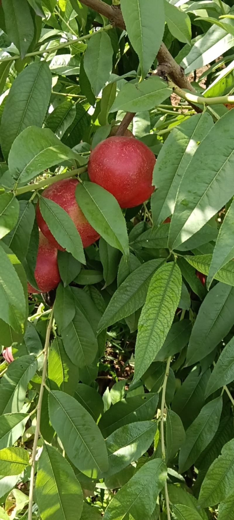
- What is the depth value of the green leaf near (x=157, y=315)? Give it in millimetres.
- 492 millimetres.
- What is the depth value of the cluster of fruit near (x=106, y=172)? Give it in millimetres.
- 502 millimetres.
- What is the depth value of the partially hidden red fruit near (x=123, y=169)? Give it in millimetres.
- 504 millimetres.
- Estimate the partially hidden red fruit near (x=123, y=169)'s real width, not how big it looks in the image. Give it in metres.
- 0.064 metres.
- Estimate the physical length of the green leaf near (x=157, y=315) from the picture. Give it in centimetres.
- 10.2 centimetres.
